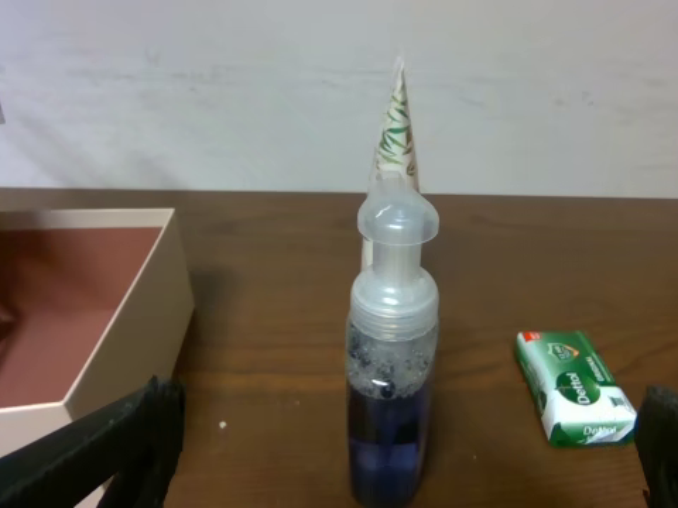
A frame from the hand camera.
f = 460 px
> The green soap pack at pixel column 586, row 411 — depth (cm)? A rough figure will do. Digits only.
28
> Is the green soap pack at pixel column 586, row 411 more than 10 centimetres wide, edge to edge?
no
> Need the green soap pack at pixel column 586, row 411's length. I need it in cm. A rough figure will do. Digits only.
8
